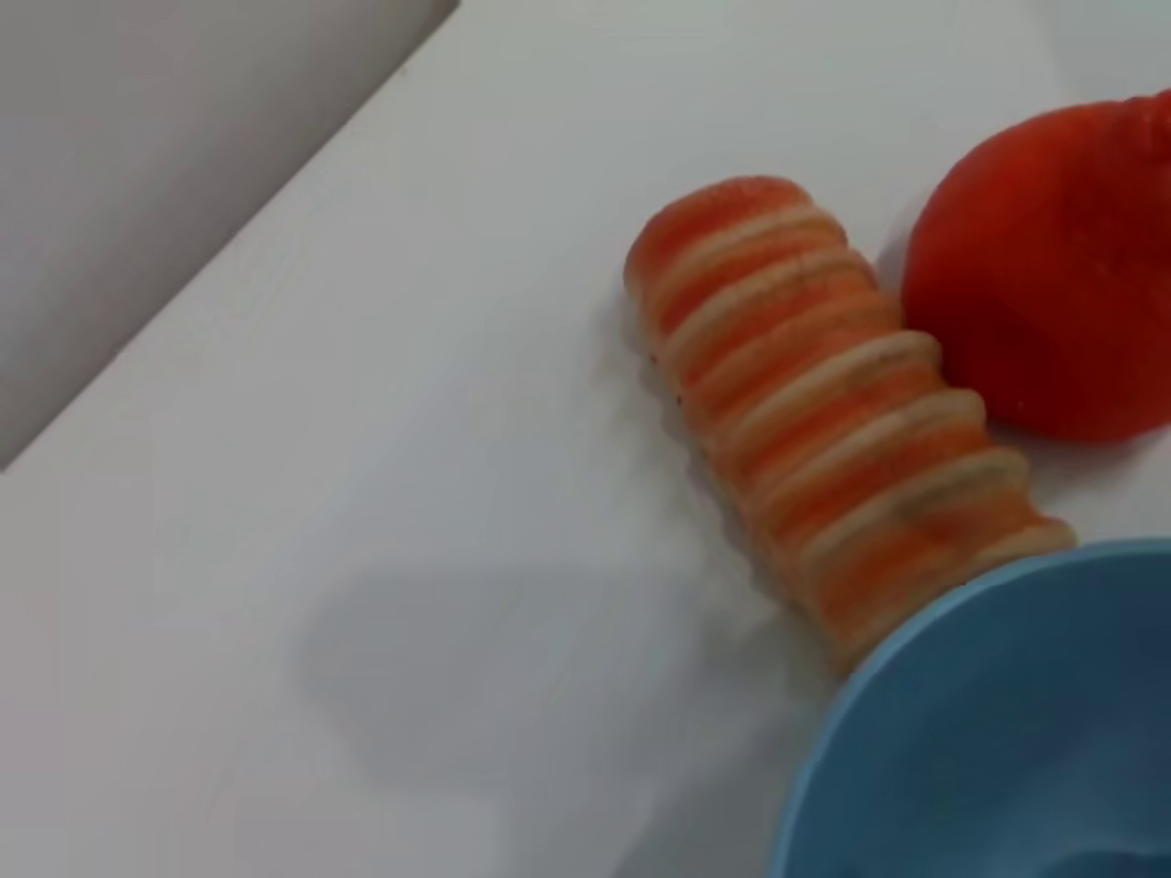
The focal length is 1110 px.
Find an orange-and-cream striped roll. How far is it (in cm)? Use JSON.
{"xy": [833, 449], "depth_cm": 25.2}
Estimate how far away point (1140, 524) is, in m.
0.28
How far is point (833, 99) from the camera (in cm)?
34.4
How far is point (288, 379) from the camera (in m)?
0.32
